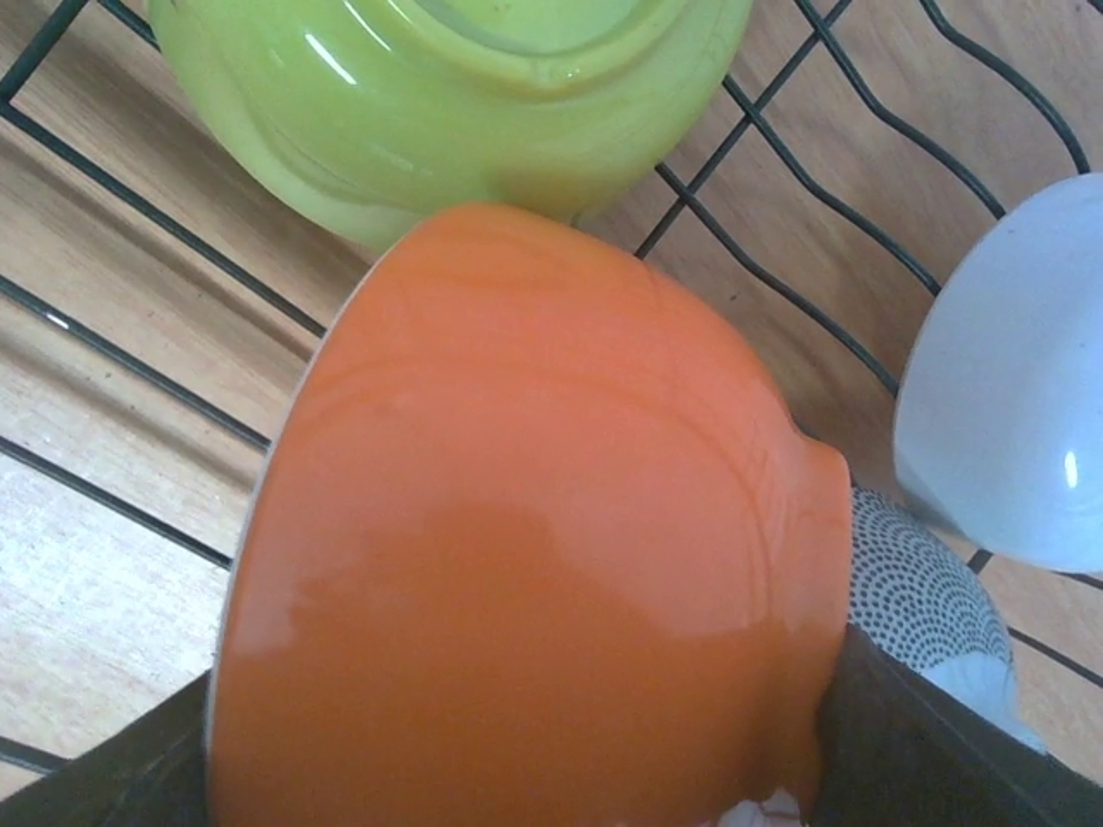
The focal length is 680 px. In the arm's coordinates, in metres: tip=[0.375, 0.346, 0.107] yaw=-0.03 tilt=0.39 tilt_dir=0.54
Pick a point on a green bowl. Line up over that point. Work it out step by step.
Green bowl: pixel (429, 87)
Where the gripper would land: (551, 648)
Offset right in the picture ≈ -0.009 m
Offset up in the picture ≈ 0.078 m
Picture right, in the arm's axes = (cos(yaw), sin(yaw)) = (cos(-0.03), sin(-0.03)) = (1.000, -0.030)
Picture up, in the arm's axes = (-sin(yaw), cos(yaw)) = (0.030, 1.000)
Move = offset right × picture right + offset up × picture up = -0.009 × (1.000, -0.030) + 0.078 × (0.030, 1.000) = (-0.007, 0.078) m
Goal = tip + move = (0.375, 0.346) + (-0.007, 0.078) = (0.368, 0.424) m
Distance to move = √((-0.007)² + 0.078²) = 0.078 m
Lined up already (within 0.02 m)? 0.078 ≥ 0.02, so no
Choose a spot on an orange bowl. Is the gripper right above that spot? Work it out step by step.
Orange bowl: pixel (519, 552)
Where the gripper would land: (551, 648)
Offset right in the picture ≈ -0.008 m
Offset up in the picture ≈ 0.022 m
Picture right, in the arm's axes = (cos(yaw), sin(yaw)) = (cos(-0.03), sin(-0.03)) = (1.000, -0.030)
Picture up, in the arm's axes = (-sin(yaw), cos(yaw)) = (0.030, 1.000)
Move = offset right × picture right + offset up × picture up = -0.008 × (1.000, -0.030) + 0.022 × (0.030, 1.000) = (-0.007, 0.022) m
Goal = tip + move = (0.375, 0.346) + (-0.007, 0.022) = (0.368, 0.368) m
Distance to move = √((-0.007)² + 0.022²) = 0.023 m
Lined up (within 0.02 m)? 0.023 ≥ 0.02, so no
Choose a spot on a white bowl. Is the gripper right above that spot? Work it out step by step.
White bowl: pixel (1015, 397)
Where the gripper would land: (551, 648)
Offset right in the picture ≈ 0.119 m
Offset up in the picture ≈ 0.023 m
Picture right, in the arm's axes = (cos(yaw), sin(yaw)) = (cos(-0.03), sin(-0.03)) = (1.000, -0.030)
Picture up, in the arm's axes = (-sin(yaw), cos(yaw)) = (0.030, 1.000)
Move = offset right × picture right + offset up × picture up = 0.119 × (1.000, -0.030) + 0.023 × (0.030, 1.000) = (0.120, 0.019) m
Goal = tip + move = (0.375, 0.346) + (0.120, 0.019) = (0.495, 0.365) m
Distance to move = √(0.120² + 0.019²) = 0.121 m
Lined up (within 0.02 m)? 0.121 ≥ 0.02, so no
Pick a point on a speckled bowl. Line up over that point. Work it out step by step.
Speckled bowl: pixel (924, 593)
Where the gripper would land: (551, 648)
Offset right in the picture ≈ 0.104 m
Offset up in the picture ≈ -0.025 m, ignoring height (the point only appears above the landing spot because of the viewpoint)
Picture right, in the arm's axes = (cos(yaw), sin(yaw)) = (cos(-0.03), sin(-0.03)) = (1.000, -0.030)
Picture up, in the arm's axes = (-sin(yaw), cos(yaw)) = (0.030, 1.000)
Move = offset right × picture right + offset up × picture up = 0.104 × (1.000, -0.030) + (-0.025) × (0.030, 1.000) = (0.103, -0.028) m
Goal = tip + move = (0.375, 0.346) + (0.103, -0.028) = (0.478, 0.318) m
Distance to move = √(0.103² + (-0.028)²) = 0.107 m
Lined up already (within 0.02 m)? 0.107 ≥ 0.02, so no
